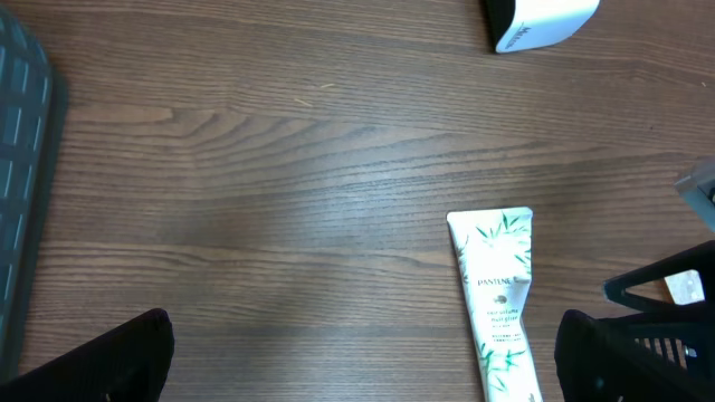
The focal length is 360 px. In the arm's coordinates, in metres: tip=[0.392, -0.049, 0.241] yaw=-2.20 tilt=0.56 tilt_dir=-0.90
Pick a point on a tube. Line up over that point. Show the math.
Tube: at (489, 232)
Spot straight below the gripper: (314, 259)
Offset right in the picture ≈ 0.173 m
Offset up in the picture ≈ 0.026 m
Picture right, in the arm's axes = (cos(yaw), sin(yaw)) = (cos(-2.20), sin(-2.20)) = (-0.589, -0.808)
Picture up, in the arm's axes = (-sin(yaw), cos(yaw)) = (0.808, -0.589)
Move = offset right · picture right + offset up · picture up = 0.173 · (-0.589, -0.808) + 0.026 · (0.808, -0.589) = (-0.081, -0.155) m
Goal = tip + move = (0.392, -0.049) + (-0.081, -0.155) = (0.311, -0.204) m
Length of the move = √((-0.081)² + (-0.155)²) = 0.175 m
Already lined up (within 0.02 m)? 0.175 ≥ 0.02, so no
